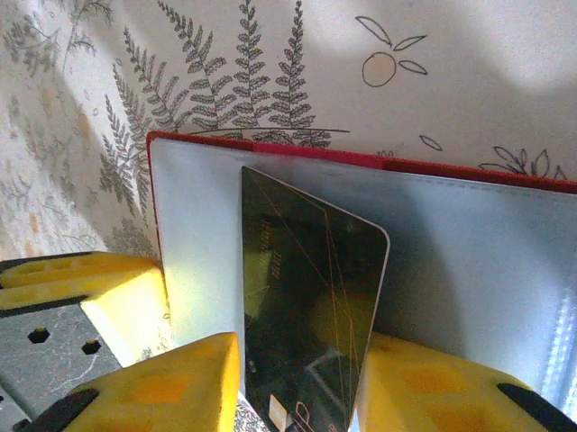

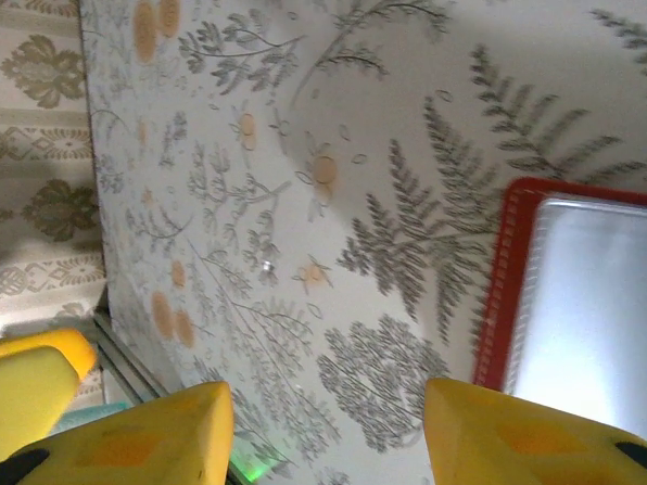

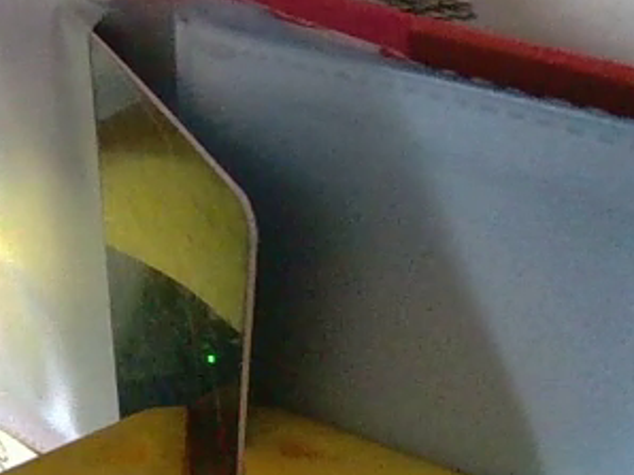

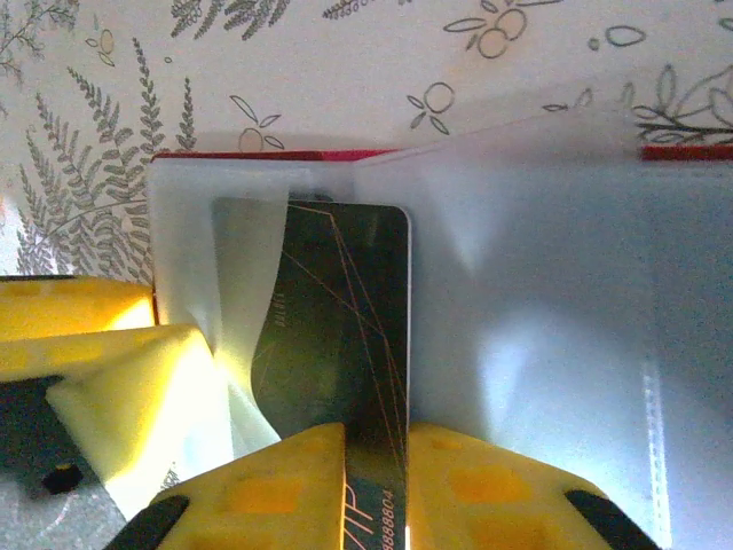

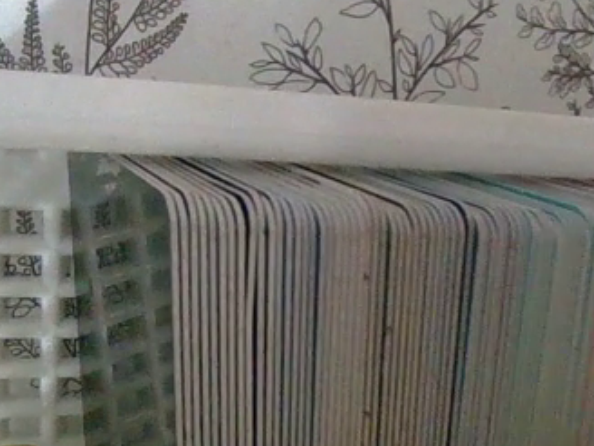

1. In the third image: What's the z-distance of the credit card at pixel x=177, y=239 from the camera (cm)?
9.2 centimetres.
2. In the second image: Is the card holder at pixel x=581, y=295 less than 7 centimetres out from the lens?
Nope.
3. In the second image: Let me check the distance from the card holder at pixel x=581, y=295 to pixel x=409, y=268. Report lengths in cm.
5.3 centimetres.
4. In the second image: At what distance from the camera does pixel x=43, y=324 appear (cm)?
47.1 centimetres.
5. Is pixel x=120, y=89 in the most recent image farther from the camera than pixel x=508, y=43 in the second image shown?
Nope.
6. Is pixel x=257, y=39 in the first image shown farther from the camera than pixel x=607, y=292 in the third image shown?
Yep.
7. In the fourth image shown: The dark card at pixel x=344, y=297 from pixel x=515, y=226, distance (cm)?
3.7 centimetres.
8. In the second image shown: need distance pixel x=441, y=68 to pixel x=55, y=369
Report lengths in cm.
13.6 centimetres.
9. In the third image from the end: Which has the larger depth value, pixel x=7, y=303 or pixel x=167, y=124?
Pixel x=7, y=303.
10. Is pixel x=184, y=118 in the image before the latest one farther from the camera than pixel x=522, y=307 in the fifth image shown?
Yep.
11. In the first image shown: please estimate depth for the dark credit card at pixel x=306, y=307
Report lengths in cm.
9.0 centimetres.
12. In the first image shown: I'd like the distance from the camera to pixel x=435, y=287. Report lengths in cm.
7.6 centimetres.
